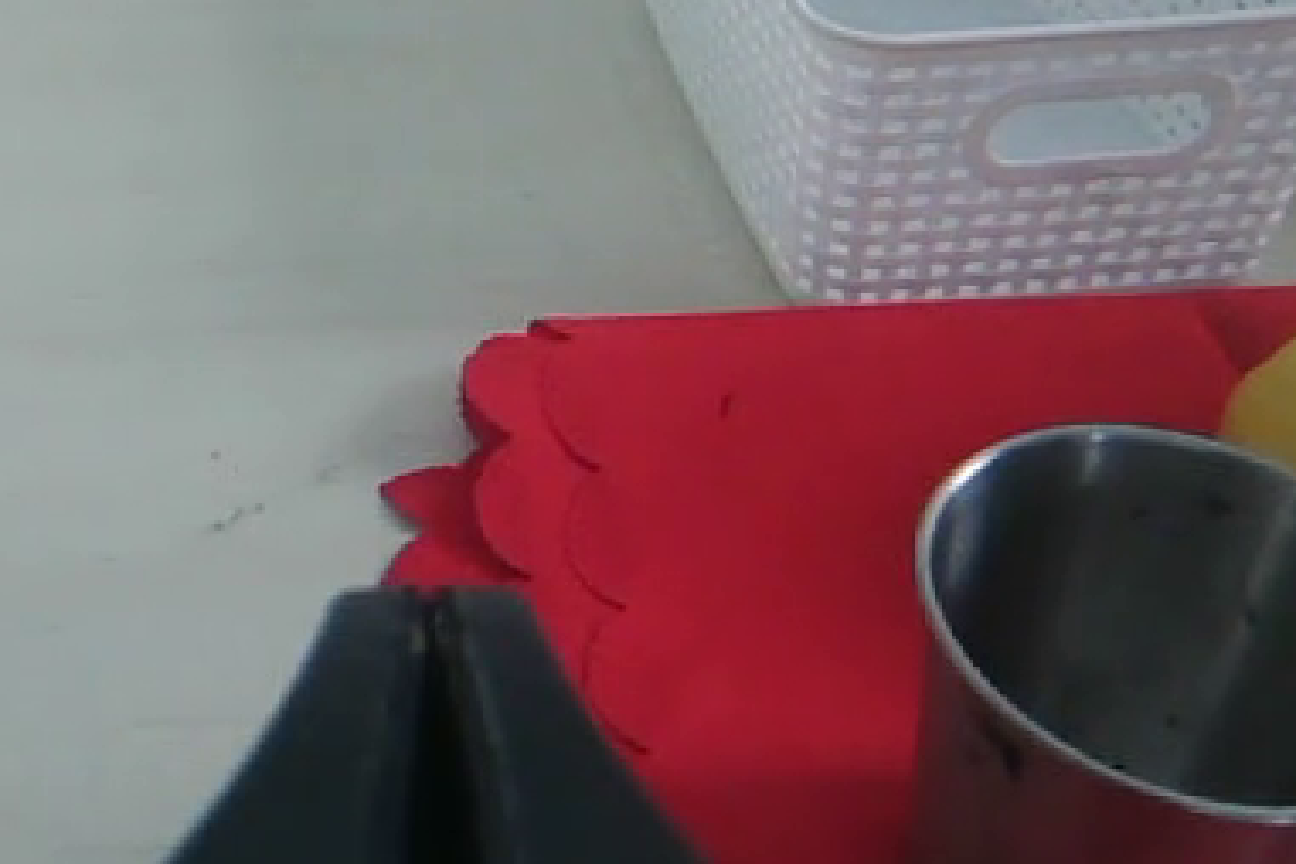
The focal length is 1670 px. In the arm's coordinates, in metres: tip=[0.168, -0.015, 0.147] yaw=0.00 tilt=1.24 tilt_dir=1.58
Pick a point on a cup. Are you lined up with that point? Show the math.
Cup: pixel (1195, 665)
Going straight down, the gripper lands: below the picture
Offset right in the picture ≈ 0.127 m
Offset up in the picture ≈ 0.108 m
Picture right, in the arm's axes = (cos(yaw), sin(yaw)) = (cos(0.00), sin(0.00)) = (1.000, 0.000)
Picture up, in the arm's axes = (-sin(yaw), cos(yaw)) = (0.000, 1.000)
Move = offset right × picture right + offset up × picture up = 0.127 × (1.000, 0.000) + 0.108 × (0.000, 1.000) = (0.127, 0.108) m
Goal = tip + move = (0.168, -0.015) + (0.127, 0.108) = (0.295, 0.093) m
Distance to move = √(0.127² + 0.108²) = 0.167 m
Lined up (within 0.02 m)? 0.167 ≥ 0.02, so no
